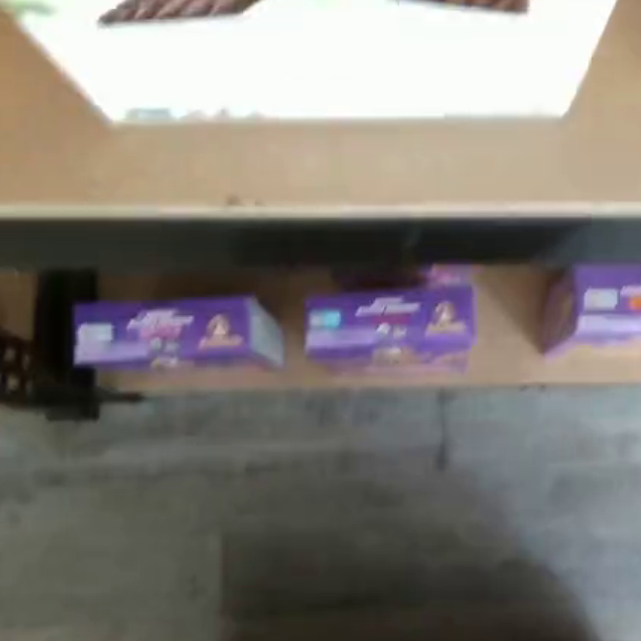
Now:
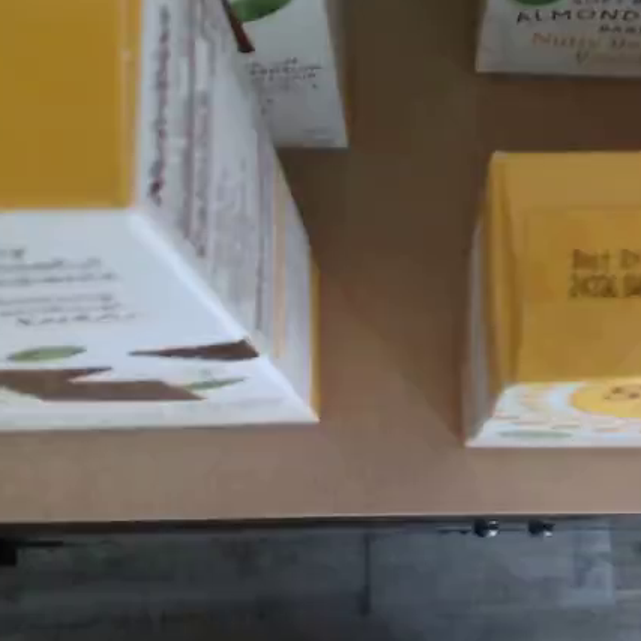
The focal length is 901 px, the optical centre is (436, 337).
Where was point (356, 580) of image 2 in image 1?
[434, 436]
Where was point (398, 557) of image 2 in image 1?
[475, 415]
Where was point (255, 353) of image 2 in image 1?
out of view
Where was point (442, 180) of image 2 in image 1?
out of view
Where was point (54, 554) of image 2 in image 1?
[137, 410]
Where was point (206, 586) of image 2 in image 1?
[287, 440]
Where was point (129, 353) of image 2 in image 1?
out of view
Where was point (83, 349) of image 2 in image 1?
out of view
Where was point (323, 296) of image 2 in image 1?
out of view
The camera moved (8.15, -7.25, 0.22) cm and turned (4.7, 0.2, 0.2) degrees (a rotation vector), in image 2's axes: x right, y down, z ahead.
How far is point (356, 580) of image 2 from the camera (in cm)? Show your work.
Match in image 1: (434, 436)
Lens distortion: small
With the camera's turn undone = (434, 436) rotated by (-4.7, -0.2, -0.2) degrees = (431, 512)
Shift in x = 431 − 356 = 75 px
Pixels from centre = 431 − 436 = -5 px
Depth = (focal length × move right − pixels from centre × move ahead) / shift = (901 × 8.15 − (-5) × 0.22) / 75 = (7343.15 − (-1.1)) / 75 = 7344.25 / 75 = 97.9 cm
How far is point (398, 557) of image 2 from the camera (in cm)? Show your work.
Match in image 1: (475, 415)
Lens distortion: small
With the camera's turn undone = (475, 415) rotated by (-4.7, -0.2, -0.2) degrees = (473, 490)
Shift in x = 473 − 398 = 75 px
Pixels from centre = 473 − 436 = 37 px
Depth = (focal length × move right − pixels from centre × move ahead) / shift = (901 × 8.15 − 37 × 0.22) / 75 = (7343.15 − 8.14) / 75 = 7335.01 / 75 = 97.8 cm
